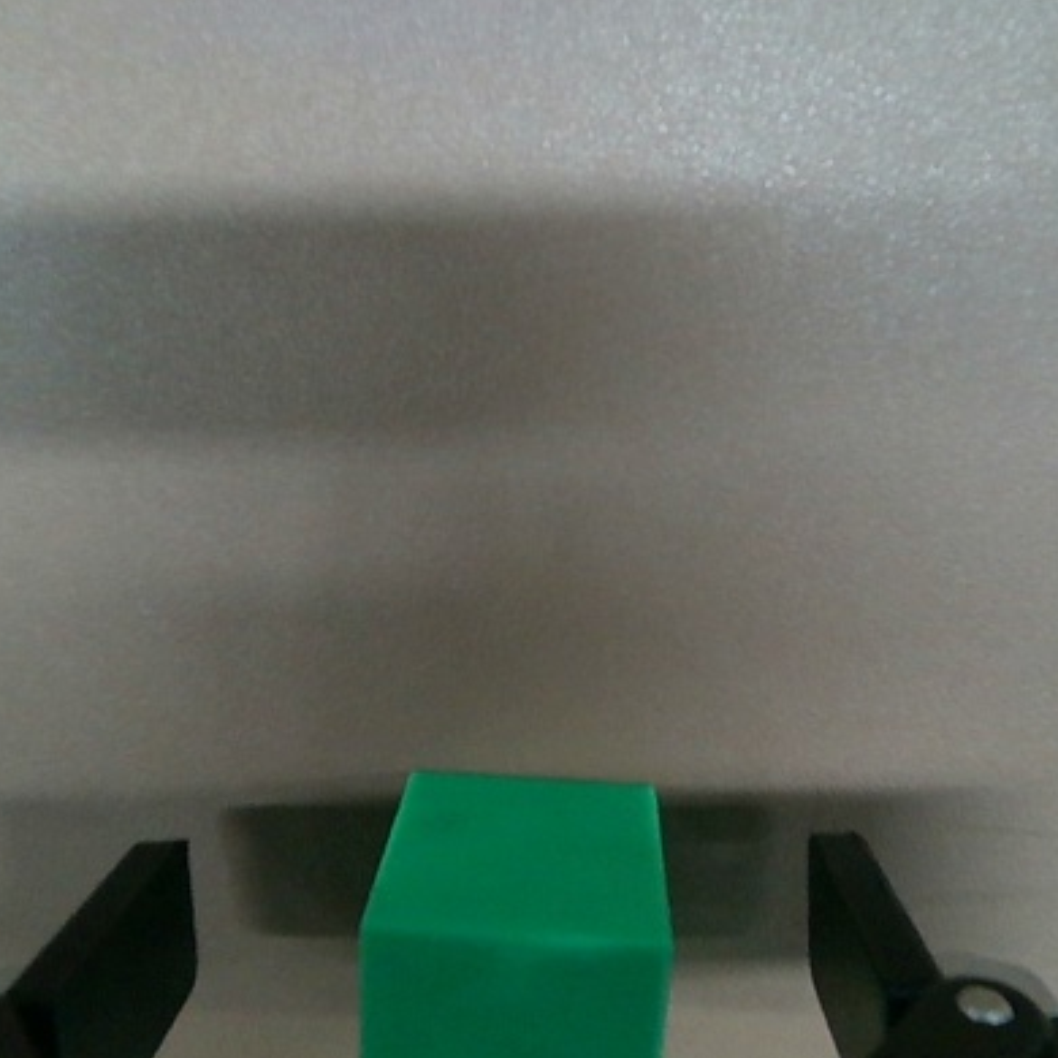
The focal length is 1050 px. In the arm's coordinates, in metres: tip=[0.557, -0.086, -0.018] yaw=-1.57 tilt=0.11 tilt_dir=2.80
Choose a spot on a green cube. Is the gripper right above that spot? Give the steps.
Green cube: at (519, 929)
Going straight down, the gripper lands at: (501, 855)
Offset right in the image ~ 0.006 m
Offset up in the image ~ 0.017 m (measured parallel to the ground, though from here the point appears below the landing spot)
Image right, in the arm's axes = (cos(yaw), sin(yaw)) = (cos(-1.57), sin(-1.57)) = (0.001, -1.000)
Image up, in the arm's axes = (-sin(yaw), cos(yaw)) = (1.000, 0.001)
Move = offset right * image right + offset up * image up = 0.006 * (0.001, -1.000) + 0.017 * (1.000, 0.001) = (0.017, -0.006) m
Target = tip + move = (0.557, -0.086) + (0.017, -0.006) = (0.574, -0.092) m
Length of the move = sqrt(0.017**2 + (-0.006)**2) = 0.018 m
Lined up (within 0.02 m)? 0.018 < 0.02, so yes
